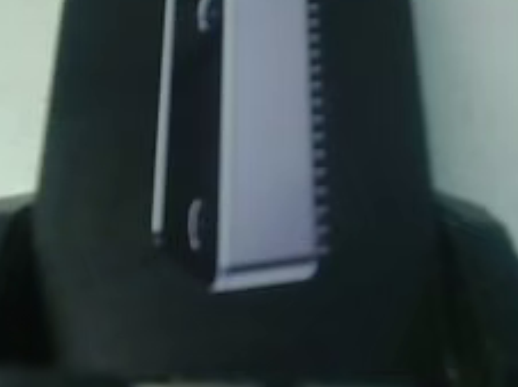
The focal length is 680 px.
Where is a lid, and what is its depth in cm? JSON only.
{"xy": [228, 76], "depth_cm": 10.2}
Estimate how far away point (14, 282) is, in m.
0.09
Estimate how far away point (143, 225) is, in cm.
9.4
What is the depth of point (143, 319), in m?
0.09
